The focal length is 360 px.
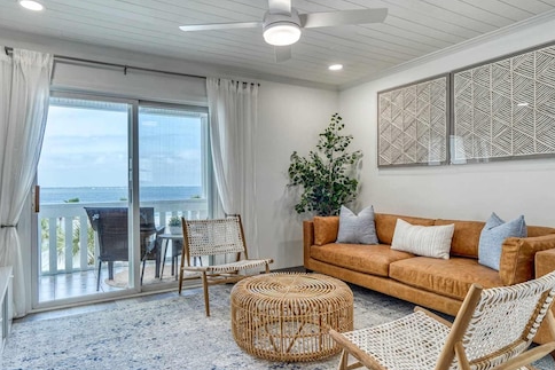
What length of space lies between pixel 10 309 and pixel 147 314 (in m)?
1.03

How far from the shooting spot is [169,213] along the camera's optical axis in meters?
3.93

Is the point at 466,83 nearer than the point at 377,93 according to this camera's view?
Yes

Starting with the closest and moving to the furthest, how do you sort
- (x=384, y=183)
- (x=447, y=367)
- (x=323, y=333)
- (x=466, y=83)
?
(x=447, y=367) < (x=323, y=333) < (x=466, y=83) < (x=384, y=183)

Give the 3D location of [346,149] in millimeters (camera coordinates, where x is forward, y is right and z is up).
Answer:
(4935, 942, 483)

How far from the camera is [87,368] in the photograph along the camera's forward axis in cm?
222

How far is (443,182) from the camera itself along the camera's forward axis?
12.3 ft

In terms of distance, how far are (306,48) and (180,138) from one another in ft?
5.45

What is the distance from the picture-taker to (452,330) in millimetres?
1202

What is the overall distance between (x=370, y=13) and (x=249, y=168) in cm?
239

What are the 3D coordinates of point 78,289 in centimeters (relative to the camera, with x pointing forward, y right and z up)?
(348, -195, -102)

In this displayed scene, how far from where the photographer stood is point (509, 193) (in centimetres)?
321

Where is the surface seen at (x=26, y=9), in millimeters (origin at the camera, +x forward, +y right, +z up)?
(2712, -1906, 1333)

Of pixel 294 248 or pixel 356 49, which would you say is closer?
pixel 356 49

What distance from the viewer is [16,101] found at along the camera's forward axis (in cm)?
304

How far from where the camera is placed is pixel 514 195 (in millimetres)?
3175

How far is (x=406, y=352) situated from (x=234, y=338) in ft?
4.37

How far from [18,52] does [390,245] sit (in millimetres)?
3977

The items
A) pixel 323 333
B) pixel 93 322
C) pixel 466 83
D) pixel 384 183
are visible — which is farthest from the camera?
pixel 384 183

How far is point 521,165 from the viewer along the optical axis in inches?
123

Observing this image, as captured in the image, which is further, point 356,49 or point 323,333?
point 356,49

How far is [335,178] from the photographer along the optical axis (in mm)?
4669

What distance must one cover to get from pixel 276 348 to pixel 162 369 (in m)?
0.72
